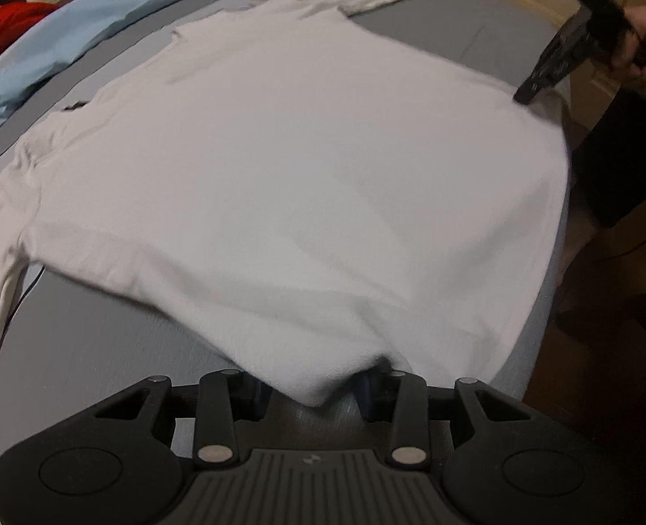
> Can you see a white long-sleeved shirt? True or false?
True.
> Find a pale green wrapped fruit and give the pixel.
Not in this picture.
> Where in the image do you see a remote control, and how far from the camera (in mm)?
No remote control in view.
